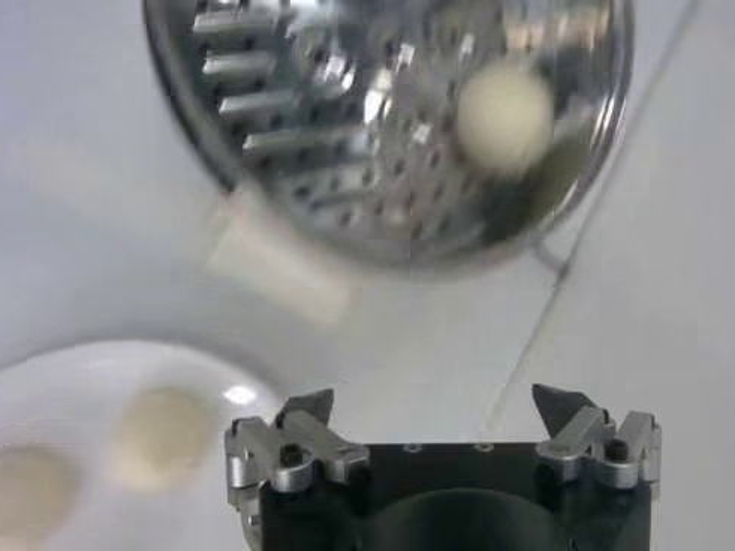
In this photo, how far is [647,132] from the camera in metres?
0.589

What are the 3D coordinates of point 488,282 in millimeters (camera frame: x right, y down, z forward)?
(136, 8, 542)

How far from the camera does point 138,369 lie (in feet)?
1.389

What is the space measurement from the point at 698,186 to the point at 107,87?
2.235 ft

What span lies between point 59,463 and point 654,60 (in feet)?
2.533

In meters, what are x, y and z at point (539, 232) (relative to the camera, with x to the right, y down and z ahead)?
(0.109, -0.027, 0.303)

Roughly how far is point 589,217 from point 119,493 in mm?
565

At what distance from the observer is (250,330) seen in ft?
1.517

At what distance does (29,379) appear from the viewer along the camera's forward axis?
15.69 inches

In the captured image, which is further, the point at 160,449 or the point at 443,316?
the point at 443,316

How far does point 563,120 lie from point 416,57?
11.3 cm

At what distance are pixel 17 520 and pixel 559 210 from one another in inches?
18.57

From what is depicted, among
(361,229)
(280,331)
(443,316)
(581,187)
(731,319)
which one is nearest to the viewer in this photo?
(581,187)

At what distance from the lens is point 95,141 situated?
0.414 meters

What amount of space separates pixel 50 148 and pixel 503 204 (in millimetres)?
351

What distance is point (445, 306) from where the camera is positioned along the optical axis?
1.728ft

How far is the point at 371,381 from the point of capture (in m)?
0.505

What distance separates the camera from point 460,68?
0.351 metres

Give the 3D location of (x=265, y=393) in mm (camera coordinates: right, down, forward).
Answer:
(-90, 106, 451)

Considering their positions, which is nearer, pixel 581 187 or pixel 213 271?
pixel 581 187

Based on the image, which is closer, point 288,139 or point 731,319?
point 288,139

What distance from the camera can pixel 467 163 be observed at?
0.366 meters

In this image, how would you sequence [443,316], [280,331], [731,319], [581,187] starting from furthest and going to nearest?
[731,319] → [443,316] → [280,331] → [581,187]
